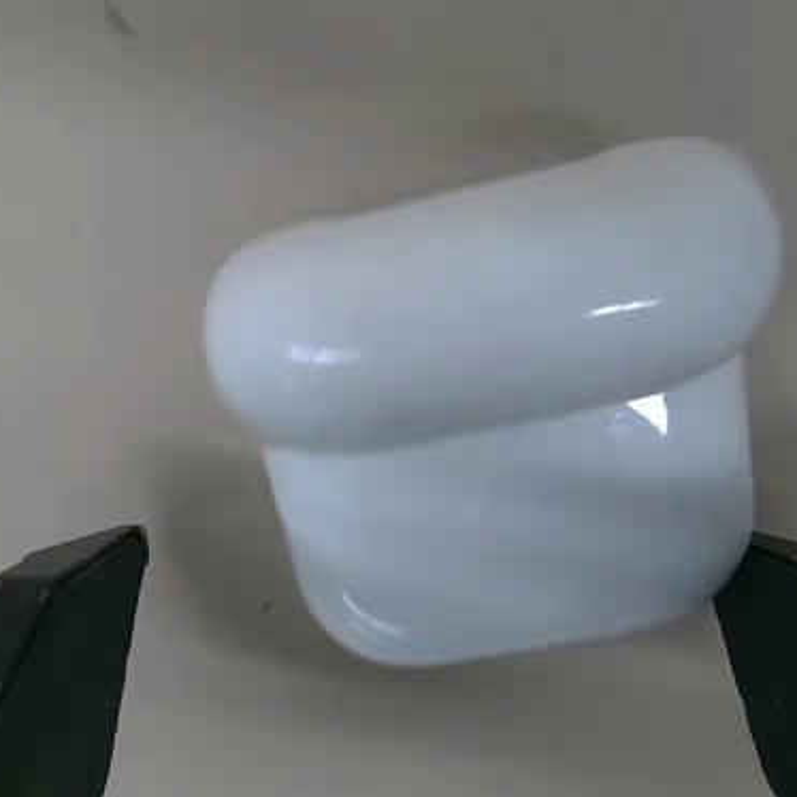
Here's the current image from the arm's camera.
Determine whether the glossy white pebble case at x=486, y=382 is narrower than 120 mm.
=> Yep
